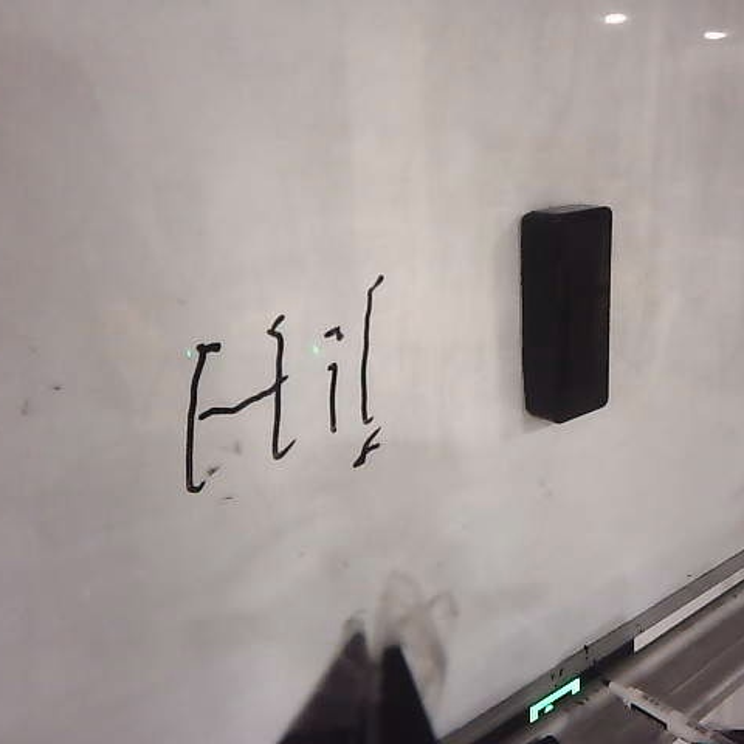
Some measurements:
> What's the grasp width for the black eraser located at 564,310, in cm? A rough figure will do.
5
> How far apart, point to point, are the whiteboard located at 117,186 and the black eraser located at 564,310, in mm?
240
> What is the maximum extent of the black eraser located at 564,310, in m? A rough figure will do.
0.13
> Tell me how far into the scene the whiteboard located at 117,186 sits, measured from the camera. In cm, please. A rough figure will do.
27
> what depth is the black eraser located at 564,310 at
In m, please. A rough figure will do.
0.40
